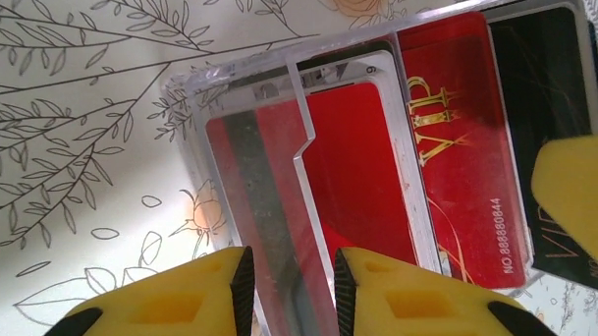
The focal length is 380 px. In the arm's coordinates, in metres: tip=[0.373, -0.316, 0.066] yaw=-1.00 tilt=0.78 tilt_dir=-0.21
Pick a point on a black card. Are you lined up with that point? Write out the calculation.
Black card: at (544, 75)
Going straight down, the gripper lands at: (220, 233)
Offset right in the image ≈ 0.068 m
Offset up in the image ≈ 0.049 m
Image right, in the arm's axes = (cos(yaw), sin(yaw)) = (cos(-1.00), sin(-1.00)) = (0.540, -0.841)
Image up, in the arm's axes = (-sin(yaw), cos(yaw)) = (0.841, 0.540)
Move = offset right × image right + offset up × image up = 0.068 × (0.540, -0.841) + 0.049 × (0.841, 0.540) = (0.078, -0.031) m
Goal = tip + move = (0.373, -0.316) + (0.078, -0.031) = (0.451, -0.347) m
Distance to move = √(0.078² + (-0.031)²) = 0.084 m
Lined up (within 0.02 m)? 0.084 ≥ 0.02, so no
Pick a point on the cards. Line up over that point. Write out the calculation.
Cards: at (362, 173)
Going straight down, the gripper lands at: (220, 233)
Offset right in the image ≈ 0.021 m
Offset up in the image ≈ 0.022 m
Image right, in the arm's axes = (cos(yaw), sin(yaw)) = (cos(-1.00), sin(-1.00)) = (0.540, -0.841)
Image up, in the arm's axes = (-sin(yaw), cos(yaw)) = (0.841, 0.540)
Move = offset right × image right + offset up × image up = 0.021 × (0.540, -0.841) + 0.022 × (0.841, 0.540) = (0.030, -0.006) m
Goal = tip + move = (0.373, -0.316) + (0.030, -0.006) = (0.403, -0.322) m
Distance to move = √(0.030² + (-0.006)²) = 0.031 m
Lined up before the move (within 0.02 m)? 0.031 ≥ 0.02, so no
